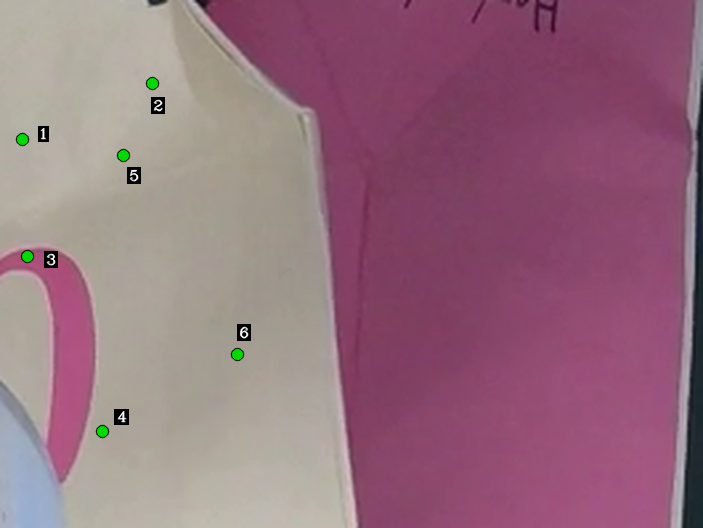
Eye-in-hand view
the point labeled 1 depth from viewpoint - 12.0 centimetres
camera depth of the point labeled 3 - 12.3 centimetres
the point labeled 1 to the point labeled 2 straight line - 2.5 centimetres
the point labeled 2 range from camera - 10.5 centimetres
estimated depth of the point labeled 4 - 11.2 centimetres
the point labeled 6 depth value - 10.0 centimetres
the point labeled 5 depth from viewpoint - 11.1 centimetres
